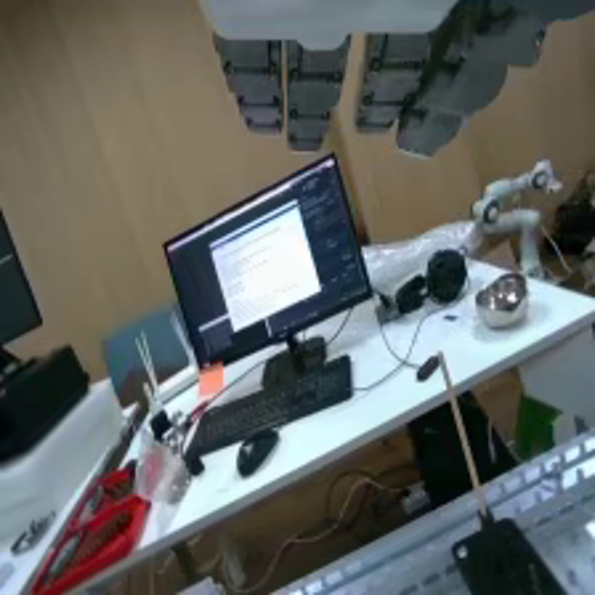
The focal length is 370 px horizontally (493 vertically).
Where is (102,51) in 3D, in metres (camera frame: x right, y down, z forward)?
(-1.415, -1.310, 2.563)

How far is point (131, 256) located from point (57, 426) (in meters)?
1.90

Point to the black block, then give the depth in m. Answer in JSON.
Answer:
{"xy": [506, 559], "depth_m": 0.351}

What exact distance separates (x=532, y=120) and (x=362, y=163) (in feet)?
4.45

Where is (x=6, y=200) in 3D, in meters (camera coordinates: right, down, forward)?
(-2.235, -0.547, 2.737)

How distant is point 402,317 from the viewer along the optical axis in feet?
3.48

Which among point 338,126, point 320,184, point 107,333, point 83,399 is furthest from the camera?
point 107,333

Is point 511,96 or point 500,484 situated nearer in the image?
point 500,484

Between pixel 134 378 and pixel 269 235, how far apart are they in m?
1.39

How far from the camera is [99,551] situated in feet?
2.38

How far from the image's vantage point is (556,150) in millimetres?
2757

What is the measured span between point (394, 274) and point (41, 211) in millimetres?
2831

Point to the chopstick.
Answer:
(463, 431)

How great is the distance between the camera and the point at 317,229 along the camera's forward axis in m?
1.04

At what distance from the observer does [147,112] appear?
2612 mm

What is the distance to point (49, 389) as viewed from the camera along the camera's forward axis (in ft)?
3.62

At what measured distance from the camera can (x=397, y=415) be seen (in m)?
0.72

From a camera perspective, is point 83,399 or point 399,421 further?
point 83,399

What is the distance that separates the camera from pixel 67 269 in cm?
281.6
